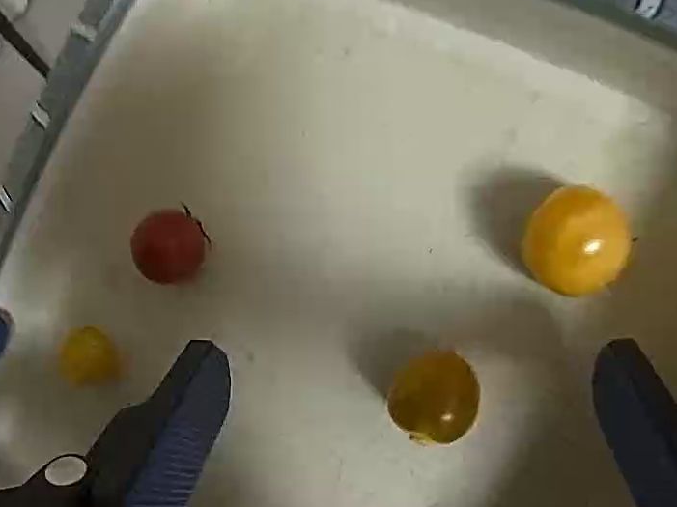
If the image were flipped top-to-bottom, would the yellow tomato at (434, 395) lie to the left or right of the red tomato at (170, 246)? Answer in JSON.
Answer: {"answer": "right"}
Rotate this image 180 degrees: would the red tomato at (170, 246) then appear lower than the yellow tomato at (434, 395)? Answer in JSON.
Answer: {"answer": "yes"}
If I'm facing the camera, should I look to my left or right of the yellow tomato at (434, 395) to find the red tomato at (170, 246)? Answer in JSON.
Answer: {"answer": "right"}
